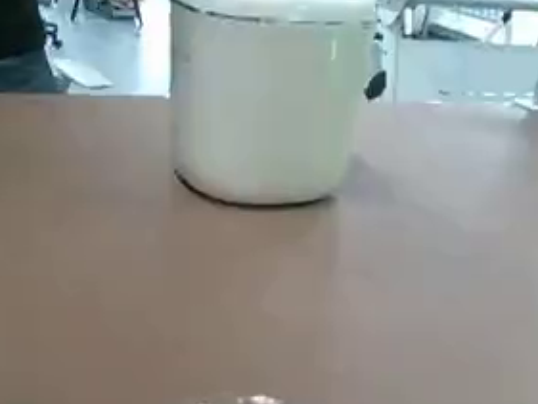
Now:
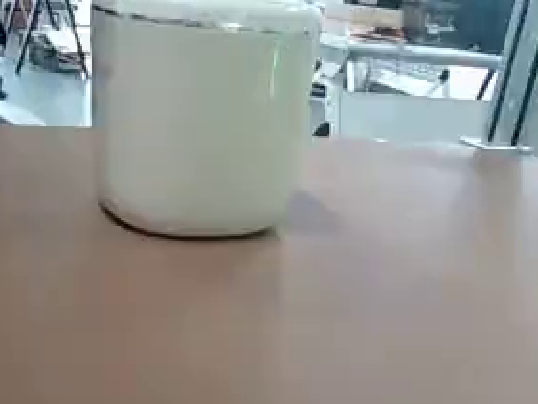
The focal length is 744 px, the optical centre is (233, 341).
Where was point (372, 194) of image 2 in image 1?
[422, 160]
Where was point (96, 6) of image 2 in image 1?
[176, 0]
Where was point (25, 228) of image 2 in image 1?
[114, 198]
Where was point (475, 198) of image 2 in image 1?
[521, 163]
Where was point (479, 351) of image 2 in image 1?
[510, 311]
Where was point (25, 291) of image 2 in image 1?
[121, 256]
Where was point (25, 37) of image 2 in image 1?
out of view
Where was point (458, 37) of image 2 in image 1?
out of view
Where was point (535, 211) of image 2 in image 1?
out of view
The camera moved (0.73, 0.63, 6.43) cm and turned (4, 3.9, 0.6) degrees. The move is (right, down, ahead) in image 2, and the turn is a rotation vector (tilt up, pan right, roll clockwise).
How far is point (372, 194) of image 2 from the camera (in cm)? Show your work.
Match in image 1: (422, 160)
Lens distortion: small
With the camera's turn undone = (422, 160) rotated by (-4, -3.9, -0.6) degrees = (365, 215)
Parallax in y = 215 - 194 = 21 px
Pixels from centre = 215 - 341 = -126 px
Depth = (focal length * move down - pixels from centre * move ahead) / parallax = (744 * 0.63 - (-126) * 6.43) / 21 = (468.72 - (-810.18)) / 21 = 1278.9 / 21 = 60.9 cm
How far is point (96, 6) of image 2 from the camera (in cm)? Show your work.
Match in image 1: (176, 0)
Lens distortion: small
With the camera's turn undone = (176, 0) rotated by (-4, -3.9, -0.6) degrees = (124, 60)
Parallax in y = 60 - 6 = 54 px
Pixels from centre = 60 - 341 = -281 px
Depth = (focal length * move down - pixels from centre * move ahead) / parallax = (744 * 0.63 - (-281) * 6.43) / 54 = (468.72 - (-1806.83)) / 54 = 2275.55 / 54 = 42.1 cm
